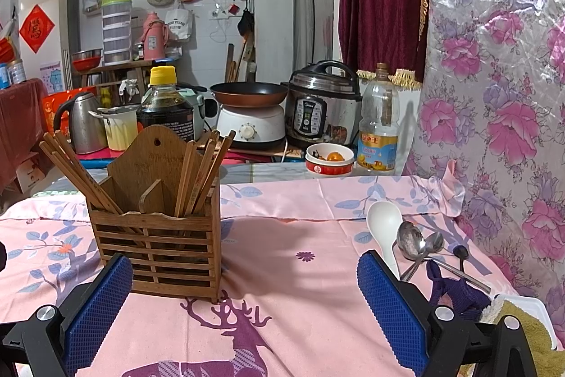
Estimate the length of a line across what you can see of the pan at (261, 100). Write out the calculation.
Actual size: about 22.3 cm
Edge pixels: (213, 94), (286, 94)
Size in the image = 286 - 213 = 73 px
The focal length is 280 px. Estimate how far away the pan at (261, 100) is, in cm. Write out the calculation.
Depth = focal length * actual size / size in the image = 280 * 22.3 / 73 = 85.5 cm
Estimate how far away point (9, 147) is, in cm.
131.3
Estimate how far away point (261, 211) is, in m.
0.500
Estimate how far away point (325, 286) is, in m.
0.318
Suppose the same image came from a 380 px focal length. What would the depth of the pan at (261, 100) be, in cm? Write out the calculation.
Depth = focal length * actual size / size in the image = 380 * 22.3 / 73 = 116.1 cm
